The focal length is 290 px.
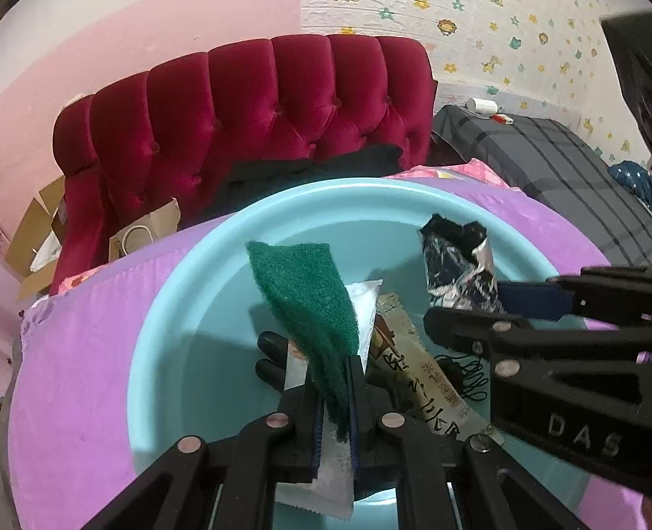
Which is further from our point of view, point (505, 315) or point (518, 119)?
point (518, 119)

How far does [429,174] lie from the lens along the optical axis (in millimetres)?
392

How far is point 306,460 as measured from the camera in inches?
2.51

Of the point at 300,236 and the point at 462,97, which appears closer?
the point at 300,236

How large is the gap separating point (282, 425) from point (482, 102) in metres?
1.336

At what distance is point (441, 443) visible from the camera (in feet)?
0.217

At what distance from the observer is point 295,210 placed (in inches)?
7.46

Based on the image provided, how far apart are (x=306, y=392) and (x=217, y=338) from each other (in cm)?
9.9

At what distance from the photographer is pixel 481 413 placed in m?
0.174

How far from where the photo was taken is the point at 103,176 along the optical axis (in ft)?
2.024

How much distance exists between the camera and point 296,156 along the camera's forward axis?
812 mm

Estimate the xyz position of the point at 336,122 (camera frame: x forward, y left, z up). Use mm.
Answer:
(802, -31, 438)

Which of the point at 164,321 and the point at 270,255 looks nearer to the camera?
the point at 270,255

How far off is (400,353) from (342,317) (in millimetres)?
95

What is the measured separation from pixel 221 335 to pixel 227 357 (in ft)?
0.052

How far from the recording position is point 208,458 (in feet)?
0.202

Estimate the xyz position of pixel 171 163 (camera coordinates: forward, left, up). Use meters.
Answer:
(0.695, 0.439, 0.297)

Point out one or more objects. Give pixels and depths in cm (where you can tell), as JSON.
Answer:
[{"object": "black cord", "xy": [467, 374]}, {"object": "tan packet", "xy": [421, 388], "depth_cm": 17.2}, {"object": "grey plaid bed", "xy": [569, 169]}, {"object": "foil bag", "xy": [458, 267], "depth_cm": 13.0}, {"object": "light blue basin", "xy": [165, 295], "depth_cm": 13.8}]
